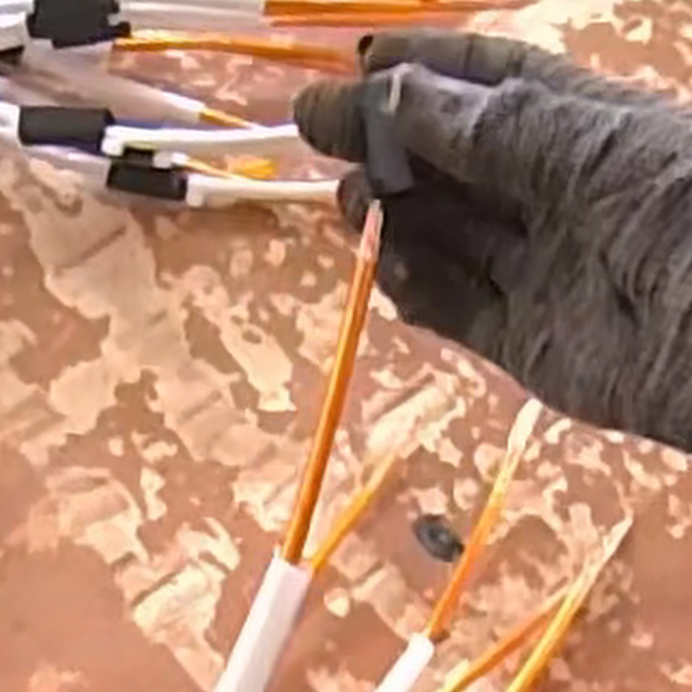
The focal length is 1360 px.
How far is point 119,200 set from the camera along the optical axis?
0.536 m

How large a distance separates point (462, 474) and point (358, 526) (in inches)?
1.60

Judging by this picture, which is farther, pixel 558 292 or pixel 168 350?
pixel 168 350

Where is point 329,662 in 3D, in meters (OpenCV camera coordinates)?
(-0.005, 0.098, 0.437)

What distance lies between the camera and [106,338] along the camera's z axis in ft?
1.655

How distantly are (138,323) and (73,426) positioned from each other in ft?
0.153

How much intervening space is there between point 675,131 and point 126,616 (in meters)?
0.250

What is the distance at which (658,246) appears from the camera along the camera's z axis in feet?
0.932

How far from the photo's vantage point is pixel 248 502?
0.468m

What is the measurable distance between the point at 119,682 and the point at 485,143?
22.5cm

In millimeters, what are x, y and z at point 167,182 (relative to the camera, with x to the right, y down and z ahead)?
(-68, -63, 523)

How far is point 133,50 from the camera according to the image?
22.90 inches

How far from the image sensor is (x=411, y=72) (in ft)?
1.012

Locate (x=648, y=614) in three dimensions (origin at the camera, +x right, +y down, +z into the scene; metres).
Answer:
(0.098, 0.087, 0.444)

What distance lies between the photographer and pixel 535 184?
0.973ft

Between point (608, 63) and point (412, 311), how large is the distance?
0.271 meters

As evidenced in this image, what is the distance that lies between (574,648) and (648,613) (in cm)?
2.8

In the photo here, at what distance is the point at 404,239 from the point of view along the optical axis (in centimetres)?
35.2

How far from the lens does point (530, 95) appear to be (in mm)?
297
